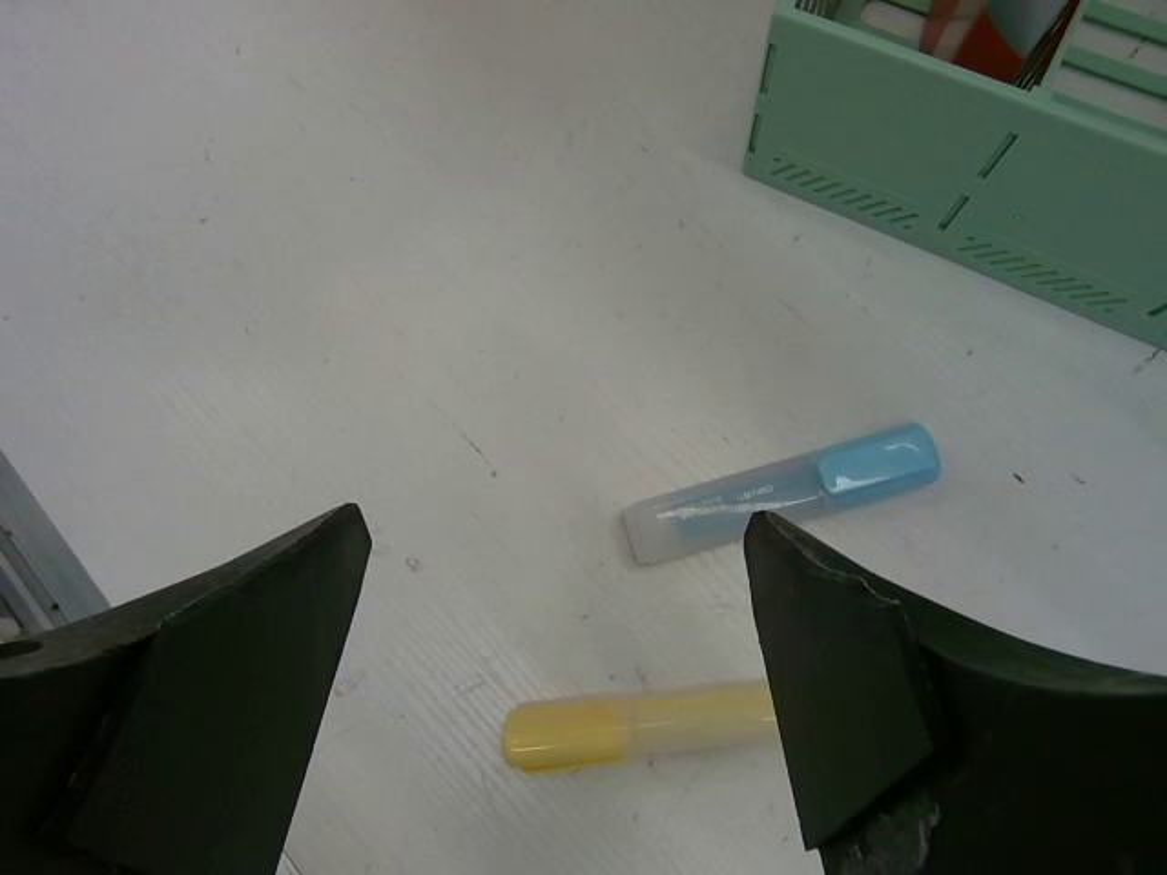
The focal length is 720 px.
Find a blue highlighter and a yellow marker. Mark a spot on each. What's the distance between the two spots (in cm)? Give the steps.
Blue highlighter: pixel (784, 493), depth ~ 26.4 cm
Yellow marker: pixel (639, 724), depth ~ 24.5 cm
Gap across the image ~ 9.6 cm
Depth gap = 26.4 - 24.5 = 1.9 cm
Total distance = sqrt(gap across the image**2 + depth gap**2) = sqrt(9.6**2 + 1.9**2) = 9.8 cm
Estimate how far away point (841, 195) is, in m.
0.284
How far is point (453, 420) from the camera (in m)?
0.294
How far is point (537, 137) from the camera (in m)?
0.317
